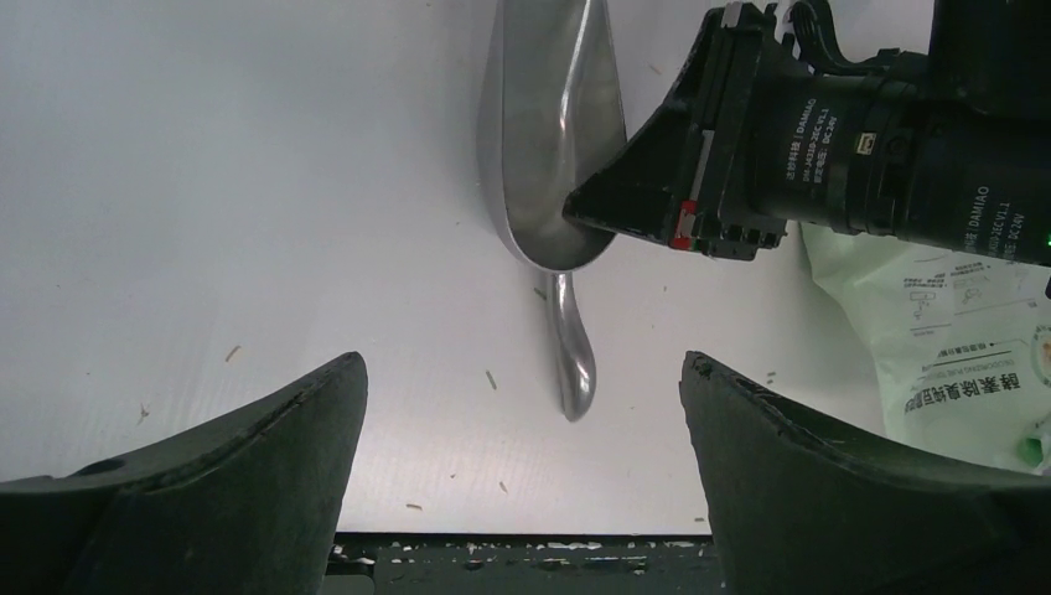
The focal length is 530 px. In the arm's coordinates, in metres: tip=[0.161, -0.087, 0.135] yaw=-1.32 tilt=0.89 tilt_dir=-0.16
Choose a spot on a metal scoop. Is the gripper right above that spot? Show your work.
Metal scoop: at (553, 112)
Where the gripper would land: (407, 314)
Error right in the picture ≈ 0.073 m
Error up in the picture ≈ 0.103 m
Picture right, in the arm's axes = (cos(yaw), sin(yaw)) = (cos(-1.32), sin(-1.32)) = (0.248, -0.969)
Picture up, in the arm's axes = (-sin(yaw), cos(yaw)) = (0.969, 0.248)
Move = error right × picture right + error up × picture up = 0.073 × (0.248, -0.969) + 0.103 × (0.969, 0.248) = (0.118, -0.045) m
Goal = tip + move = (0.161, -0.087) + (0.118, -0.045) = (0.279, -0.132) m
Distance to move = √(0.118² + (-0.045)²) = 0.126 m
Lined up (within 0.02 m)? 0.126 ≥ 0.02, so no
